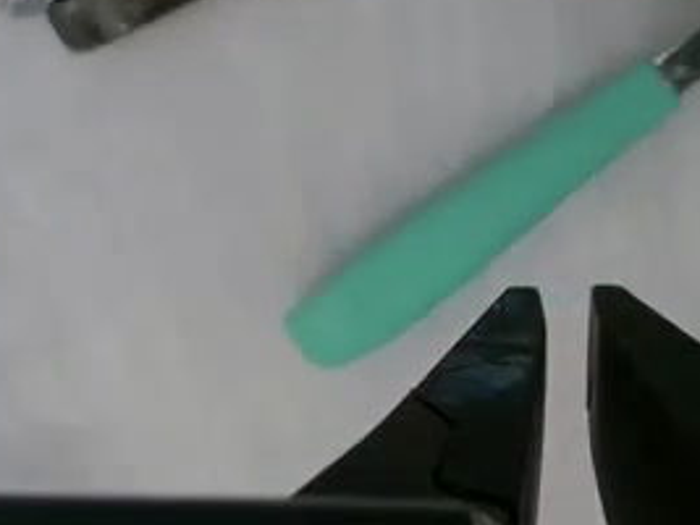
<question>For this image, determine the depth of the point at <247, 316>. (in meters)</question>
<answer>Approx. 0.222 m</answer>
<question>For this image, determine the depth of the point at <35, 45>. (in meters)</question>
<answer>Approx. 0.205 m</answer>
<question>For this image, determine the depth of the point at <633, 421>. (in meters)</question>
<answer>Approx. 0.080 m</answer>
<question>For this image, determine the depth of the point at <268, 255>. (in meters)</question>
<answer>Approx. 0.208 m</answer>
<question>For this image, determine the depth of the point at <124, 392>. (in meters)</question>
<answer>Approx. 0.259 m</answer>
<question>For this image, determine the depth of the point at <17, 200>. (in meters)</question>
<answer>Approx. 0.236 m</answer>
